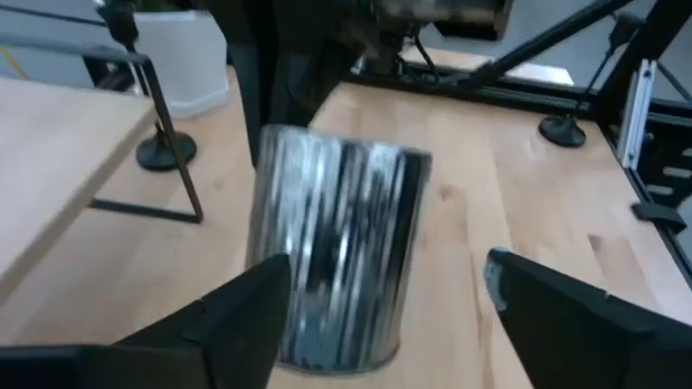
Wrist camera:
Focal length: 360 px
How far from the camera would you say the point at (502,161) is in cm? Answer: The point at (502,161) sits about 49.4 cm away.
Say which is nearer to the lens: the point at (331,245) or the point at (244,30). Answer: It looks like the point at (331,245) is nearer.
Along the viewing direction, how far away is the point at (93,179) in cm? Answer: I'd estimate 21.8 cm.
